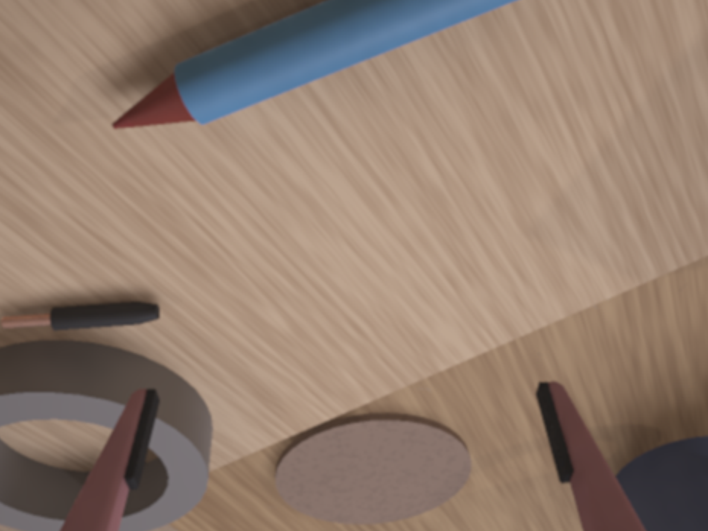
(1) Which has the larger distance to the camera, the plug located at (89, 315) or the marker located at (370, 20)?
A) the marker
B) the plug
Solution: B)
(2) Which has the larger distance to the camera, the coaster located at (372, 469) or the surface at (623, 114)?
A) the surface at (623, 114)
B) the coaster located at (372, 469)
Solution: B)
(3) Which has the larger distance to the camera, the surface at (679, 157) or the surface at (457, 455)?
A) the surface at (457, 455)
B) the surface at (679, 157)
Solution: A)
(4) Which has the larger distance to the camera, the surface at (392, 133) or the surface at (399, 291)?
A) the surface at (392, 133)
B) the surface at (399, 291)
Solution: B)
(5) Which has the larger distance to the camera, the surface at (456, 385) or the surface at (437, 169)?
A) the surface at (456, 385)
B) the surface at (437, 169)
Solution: A)
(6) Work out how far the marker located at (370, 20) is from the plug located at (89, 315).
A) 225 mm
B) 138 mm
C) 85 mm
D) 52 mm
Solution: B)
